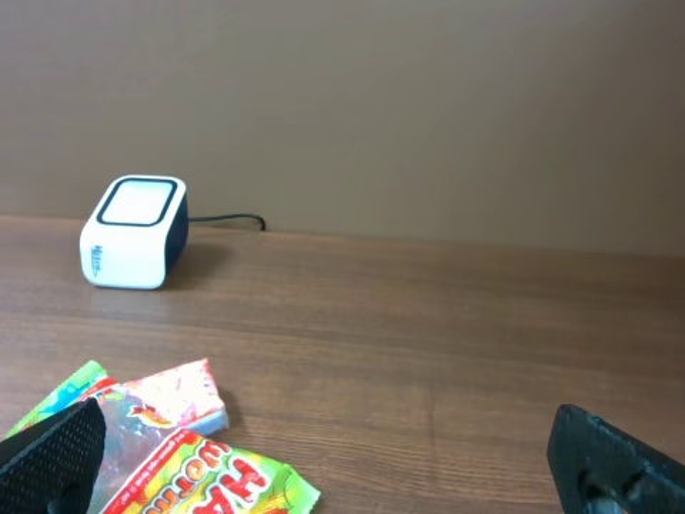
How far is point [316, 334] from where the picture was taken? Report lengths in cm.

Roughly 42.8 cm.

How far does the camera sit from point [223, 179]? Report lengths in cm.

It's about 60.6 cm away.

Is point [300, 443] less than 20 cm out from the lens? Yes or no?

No

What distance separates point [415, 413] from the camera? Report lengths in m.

It's roughly 0.347 m from the lens.

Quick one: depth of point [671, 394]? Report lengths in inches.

15.1 in, roughly.

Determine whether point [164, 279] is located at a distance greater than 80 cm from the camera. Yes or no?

No

